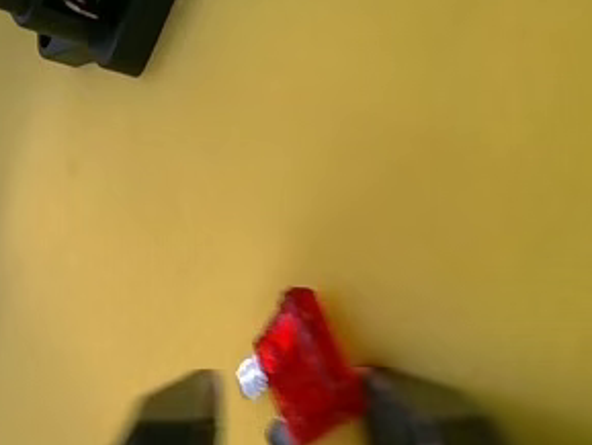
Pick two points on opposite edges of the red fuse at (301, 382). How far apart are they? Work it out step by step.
True size ~ 1.7 cm
Opposite edges: (266, 324), (331, 433)
Size in pixels = sqrt((331 - 266)**2 + (433 - 324)**2) = 127 px
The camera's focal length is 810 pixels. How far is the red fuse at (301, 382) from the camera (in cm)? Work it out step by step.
Distance from the camera = focal length * true size / size in pixels = 810 * 1.7 / 127 = 10.8 cm
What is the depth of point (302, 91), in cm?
11.2
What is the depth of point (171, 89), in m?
0.137
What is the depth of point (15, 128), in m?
0.188
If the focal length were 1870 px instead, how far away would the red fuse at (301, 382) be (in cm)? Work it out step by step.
Distance from the camera = focal length * true size / size in pixels = 1870 * 1.7 / 127 = 25.0 cm
